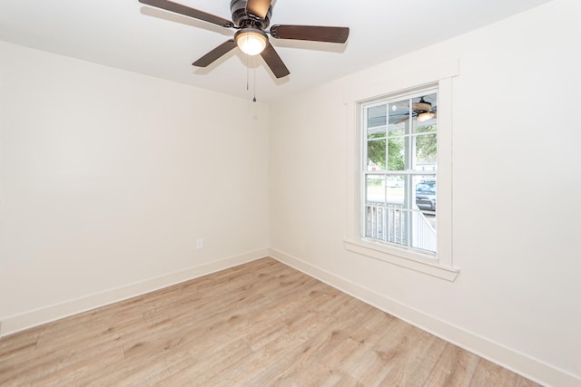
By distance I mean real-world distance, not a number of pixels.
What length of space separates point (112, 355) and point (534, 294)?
10.1 feet

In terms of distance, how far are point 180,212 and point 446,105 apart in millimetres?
3054

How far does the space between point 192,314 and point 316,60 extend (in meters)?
2.81

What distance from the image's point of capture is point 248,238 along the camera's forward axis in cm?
376

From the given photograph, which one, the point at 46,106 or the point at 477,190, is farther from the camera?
the point at 46,106

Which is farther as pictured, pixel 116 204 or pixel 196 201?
pixel 196 201

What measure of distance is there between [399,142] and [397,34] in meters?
0.96

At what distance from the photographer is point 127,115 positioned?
2658 mm

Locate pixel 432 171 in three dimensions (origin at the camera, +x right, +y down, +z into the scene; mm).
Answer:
(1292, -198, 2197)

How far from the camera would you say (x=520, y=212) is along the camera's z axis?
1.69 m

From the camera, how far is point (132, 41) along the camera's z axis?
2061 mm

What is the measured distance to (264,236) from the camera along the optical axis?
3.97m

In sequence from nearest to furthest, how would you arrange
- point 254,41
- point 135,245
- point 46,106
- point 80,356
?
point 254,41 < point 80,356 < point 46,106 < point 135,245

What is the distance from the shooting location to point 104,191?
2555 millimetres

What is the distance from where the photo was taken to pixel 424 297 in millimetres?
2180

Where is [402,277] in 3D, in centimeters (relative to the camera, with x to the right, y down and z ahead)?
(108, 81, 233)

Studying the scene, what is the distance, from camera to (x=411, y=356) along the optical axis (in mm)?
1842

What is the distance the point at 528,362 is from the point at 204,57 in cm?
314

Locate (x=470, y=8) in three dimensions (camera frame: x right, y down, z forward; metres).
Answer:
(1.22, -1.25, 1.63)

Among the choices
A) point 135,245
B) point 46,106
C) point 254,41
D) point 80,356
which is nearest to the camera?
point 254,41

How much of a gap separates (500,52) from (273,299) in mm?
2916

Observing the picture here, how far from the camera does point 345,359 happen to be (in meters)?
1.82

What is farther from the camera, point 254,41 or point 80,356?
point 80,356
